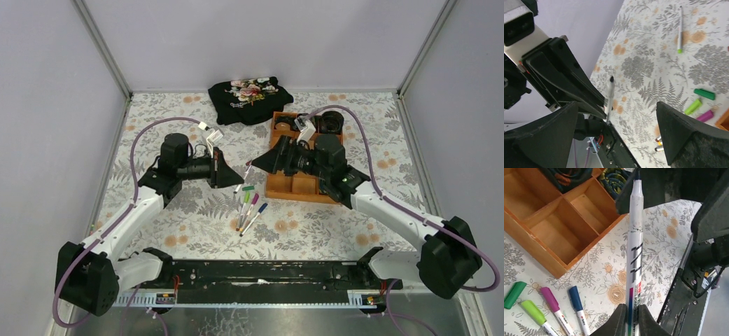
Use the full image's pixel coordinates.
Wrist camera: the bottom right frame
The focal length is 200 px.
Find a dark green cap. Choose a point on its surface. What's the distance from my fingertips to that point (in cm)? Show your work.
Where the fingertips would meet: pixel (631, 307), depth ≈ 14.9 cm
Dark green cap: pixel (514, 294), depth ≈ 27.4 cm
Ahead = object depth − fingertip depth = 27.4 − 14.9 = 12.5 cm
Right of the fingertips ≈ -16.4 cm
Down from the fingertips ≈ 0.0 cm
Total distance = √(ahead² + right² + down²) = √(12.5² + (-16.4)² + 0.0²) = 20.6 cm
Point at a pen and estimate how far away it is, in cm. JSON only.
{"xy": [634, 246], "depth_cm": 12.6}
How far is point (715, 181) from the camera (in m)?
0.172
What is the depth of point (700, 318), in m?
0.519
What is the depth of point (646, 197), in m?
0.177
